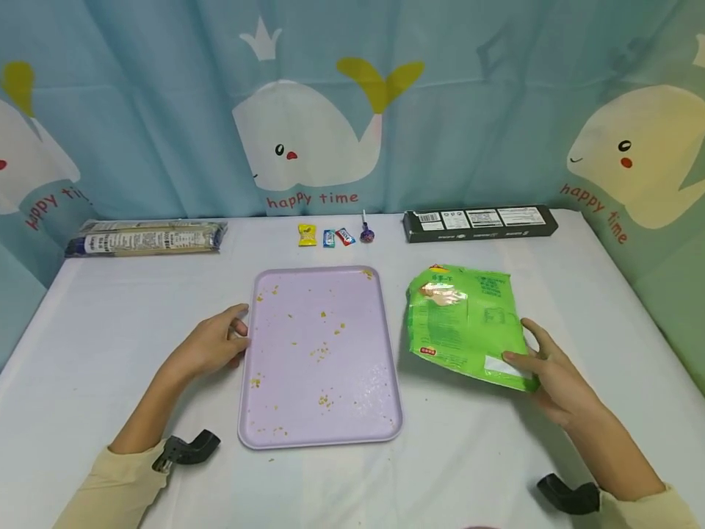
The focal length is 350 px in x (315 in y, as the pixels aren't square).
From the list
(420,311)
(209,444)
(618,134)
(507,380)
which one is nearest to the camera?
(209,444)

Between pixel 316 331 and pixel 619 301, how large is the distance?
50.3 cm

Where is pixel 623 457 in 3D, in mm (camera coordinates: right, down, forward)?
(274, 217, 361)

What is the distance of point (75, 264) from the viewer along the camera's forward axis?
1.965 feet

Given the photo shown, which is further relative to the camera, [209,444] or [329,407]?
[329,407]

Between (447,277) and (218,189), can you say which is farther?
(218,189)

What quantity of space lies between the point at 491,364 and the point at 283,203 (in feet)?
1.55

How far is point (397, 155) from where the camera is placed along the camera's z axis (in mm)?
604

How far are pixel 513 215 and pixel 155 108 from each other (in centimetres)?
63.9

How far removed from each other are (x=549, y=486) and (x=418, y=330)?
0.24m

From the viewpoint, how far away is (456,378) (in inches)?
20.12

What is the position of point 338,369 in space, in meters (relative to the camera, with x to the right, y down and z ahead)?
(-0.020, 0.171, 0.509)

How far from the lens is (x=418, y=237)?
2.151 ft

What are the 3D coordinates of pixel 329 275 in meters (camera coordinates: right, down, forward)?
(-0.042, 0.022, 0.620)

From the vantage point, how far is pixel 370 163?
2.025 ft

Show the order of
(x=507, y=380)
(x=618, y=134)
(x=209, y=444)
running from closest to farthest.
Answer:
1. (x=209, y=444)
2. (x=507, y=380)
3. (x=618, y=134)

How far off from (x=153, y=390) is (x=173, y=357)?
0.150 feet

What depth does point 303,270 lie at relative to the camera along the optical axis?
0.63 m

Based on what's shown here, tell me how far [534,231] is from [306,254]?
434 millimetres

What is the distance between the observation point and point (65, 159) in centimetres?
56.2

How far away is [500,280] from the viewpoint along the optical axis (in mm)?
595

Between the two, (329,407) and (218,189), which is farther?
(218,189)

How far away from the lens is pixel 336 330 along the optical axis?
1.795 ft
